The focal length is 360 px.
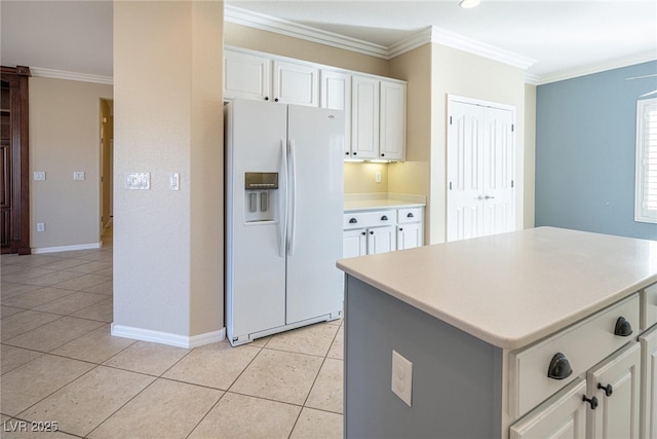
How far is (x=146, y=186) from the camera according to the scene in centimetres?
253

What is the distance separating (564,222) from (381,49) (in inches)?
140

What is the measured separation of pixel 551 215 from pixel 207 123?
197 inches

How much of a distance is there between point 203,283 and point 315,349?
3.01 feet

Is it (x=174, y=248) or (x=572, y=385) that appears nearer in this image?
(x=572, y=385)

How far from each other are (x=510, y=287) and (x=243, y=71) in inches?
111

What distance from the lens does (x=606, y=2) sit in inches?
122

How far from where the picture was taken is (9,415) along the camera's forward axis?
5.83 feet

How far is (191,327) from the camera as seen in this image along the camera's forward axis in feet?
8.26

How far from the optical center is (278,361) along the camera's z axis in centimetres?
234

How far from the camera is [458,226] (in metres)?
3.97

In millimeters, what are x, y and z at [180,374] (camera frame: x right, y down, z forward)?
(-895, 935, 2166)

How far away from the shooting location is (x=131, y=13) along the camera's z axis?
249cm

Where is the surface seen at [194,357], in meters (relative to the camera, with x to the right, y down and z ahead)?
(-0.89, 0.91, 2.38)

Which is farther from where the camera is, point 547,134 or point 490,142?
point 547,134

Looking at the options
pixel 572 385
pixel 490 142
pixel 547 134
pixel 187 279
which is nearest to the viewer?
pixel 572 385

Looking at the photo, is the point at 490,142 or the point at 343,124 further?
the point at 490,142

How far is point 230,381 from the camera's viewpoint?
2092 millimetres

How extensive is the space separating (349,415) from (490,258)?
2.53 feet

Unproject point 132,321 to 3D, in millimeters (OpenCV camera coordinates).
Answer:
(-1443, 750, 2648)

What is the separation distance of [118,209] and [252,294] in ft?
3.75

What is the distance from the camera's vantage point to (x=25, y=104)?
5.10 m

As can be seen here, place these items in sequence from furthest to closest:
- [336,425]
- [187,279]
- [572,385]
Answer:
[187,279]
[336,425]
[572,385]
